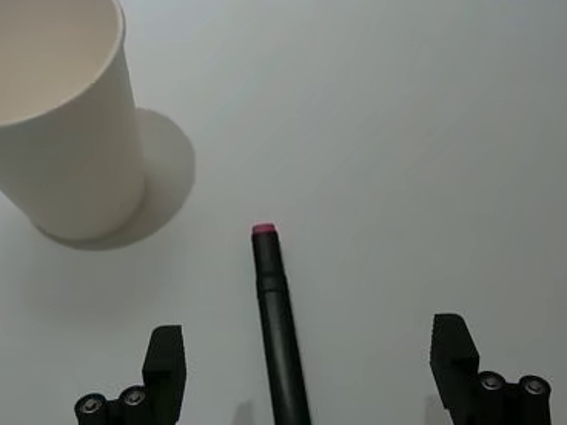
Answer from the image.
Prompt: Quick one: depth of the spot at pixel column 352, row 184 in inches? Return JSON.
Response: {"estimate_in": 13.0}

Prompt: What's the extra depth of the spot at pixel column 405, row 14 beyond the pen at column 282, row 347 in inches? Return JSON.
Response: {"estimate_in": 4.8}

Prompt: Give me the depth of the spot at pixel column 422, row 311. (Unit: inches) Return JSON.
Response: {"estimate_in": 11.7}

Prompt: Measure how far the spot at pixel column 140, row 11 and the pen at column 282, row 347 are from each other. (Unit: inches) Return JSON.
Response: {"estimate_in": 9.9}

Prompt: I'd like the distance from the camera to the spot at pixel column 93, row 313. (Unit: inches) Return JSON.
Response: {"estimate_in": 11.7}

